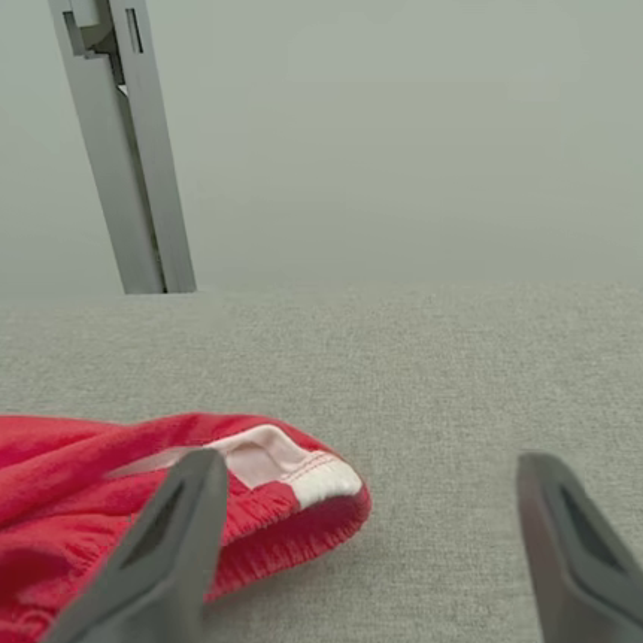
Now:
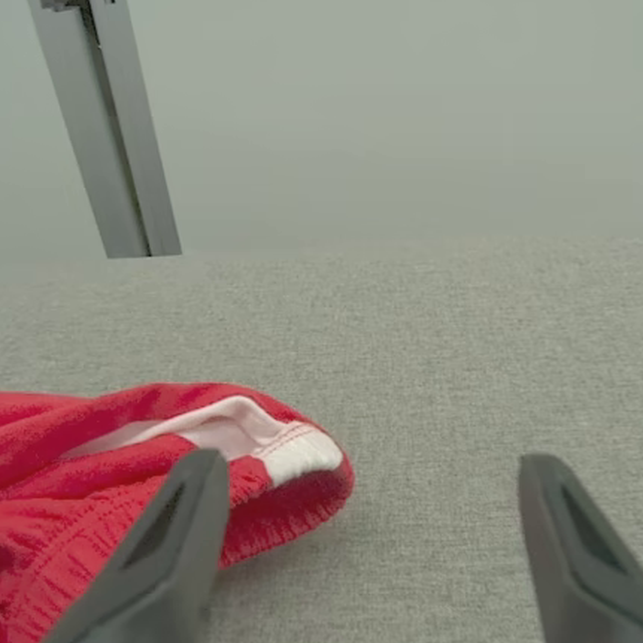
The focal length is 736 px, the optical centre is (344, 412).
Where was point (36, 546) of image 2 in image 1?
[90, 557]
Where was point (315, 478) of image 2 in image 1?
[337, 502]
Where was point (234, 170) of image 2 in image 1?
[250, 212]
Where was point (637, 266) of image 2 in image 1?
[633, 315]
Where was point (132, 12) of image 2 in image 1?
[157, 61]
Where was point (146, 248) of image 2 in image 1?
[163, 286]
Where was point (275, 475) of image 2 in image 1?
[302, 498]
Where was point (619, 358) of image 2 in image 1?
[614, 402]
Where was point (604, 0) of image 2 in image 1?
[606, 62]
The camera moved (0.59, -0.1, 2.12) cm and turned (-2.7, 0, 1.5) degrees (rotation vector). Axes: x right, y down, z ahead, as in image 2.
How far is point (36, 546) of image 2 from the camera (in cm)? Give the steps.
Match in image 1: (90, 557)
Lens distortion: small
With the camera's turn undone = (90, 557) rotated by (2.7, 0, -1.5) degrees = (96, 528)
Parallax in x = 96 − 36 = 60 px
Pixels from centre = 96 − 344 = -248 px
Depth = (focal length × move right − pixels from centre × move ahead) ÷ parallax = (736 × 0.59 − (-248) × 2.12) ÷ 60 = (434.24 − (-525.76)) ÷ 60 = 960 ÷ 60 = 16.0 cm
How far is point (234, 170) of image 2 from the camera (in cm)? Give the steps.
Match in image 1: (250, 212)
Lens distortion: small
With the camera's turn undone = (250, 212) rotated by (2.7, 0, -1.5) degrees = (243, 177)
Parallax in x = 243 − 234 = 9 px, too small to triangulate
Estimated depth ≈ 68.8 cm
